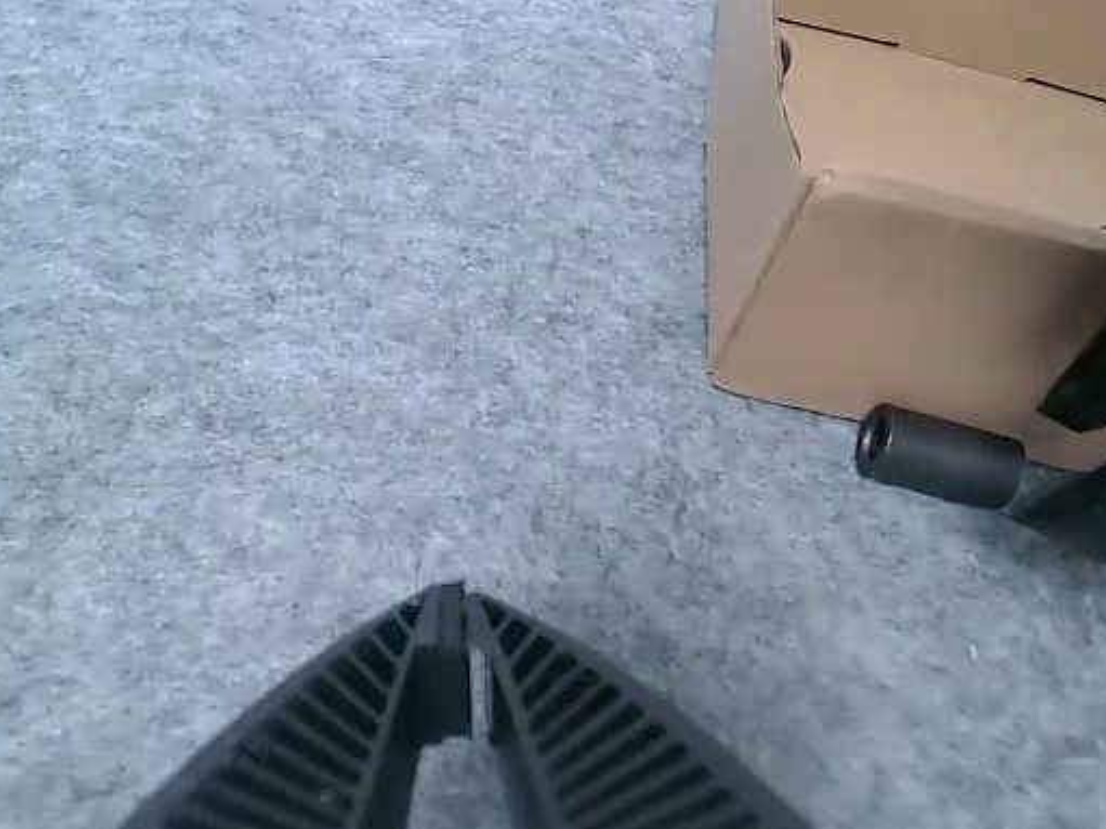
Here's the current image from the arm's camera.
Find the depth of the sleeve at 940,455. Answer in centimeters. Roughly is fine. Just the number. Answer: 23
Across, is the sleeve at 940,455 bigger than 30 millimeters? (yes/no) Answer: no
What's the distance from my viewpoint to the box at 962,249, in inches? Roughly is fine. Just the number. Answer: 8
